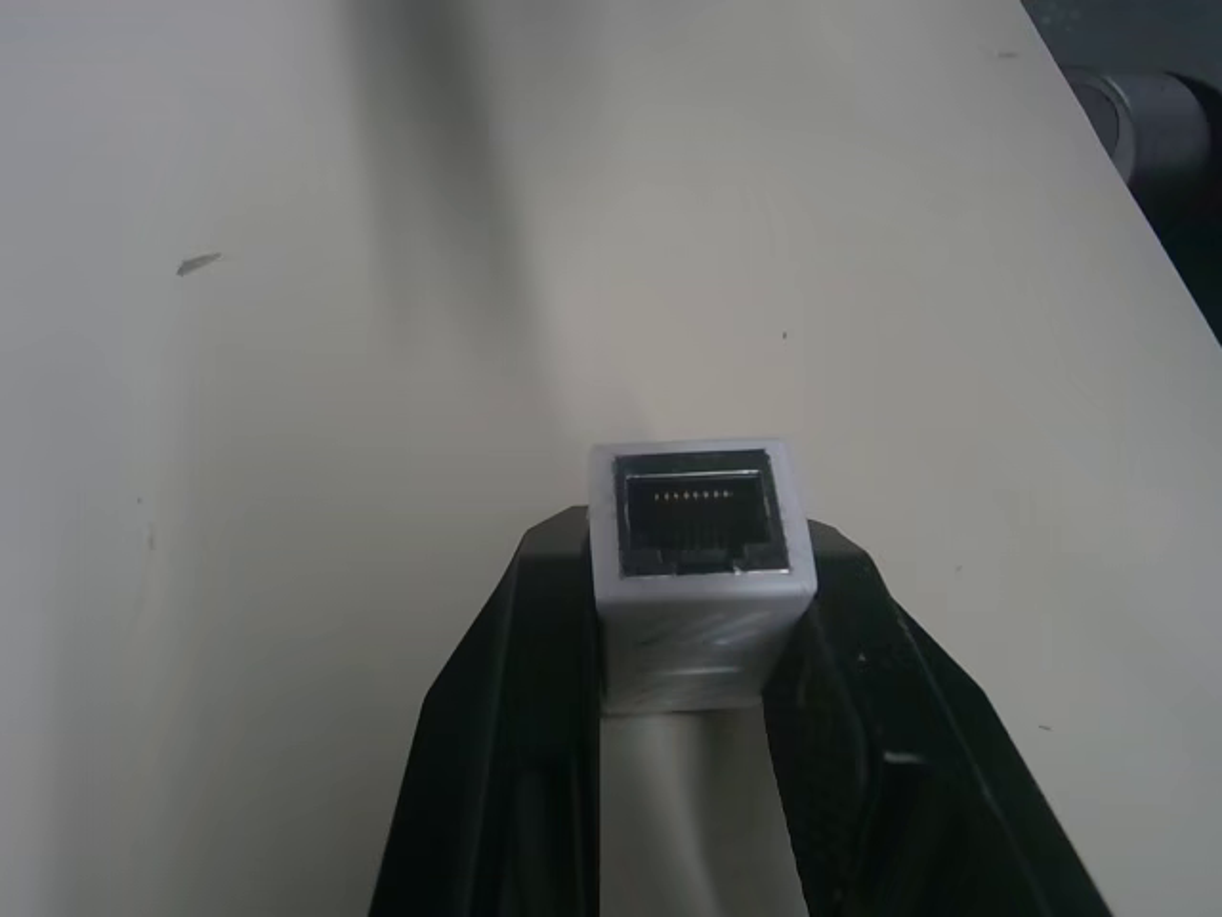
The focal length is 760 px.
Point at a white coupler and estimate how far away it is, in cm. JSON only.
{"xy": [697, 545], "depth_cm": 7.1}
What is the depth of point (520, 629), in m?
0.07
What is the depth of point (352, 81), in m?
0.15
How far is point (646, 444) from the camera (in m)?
0.08
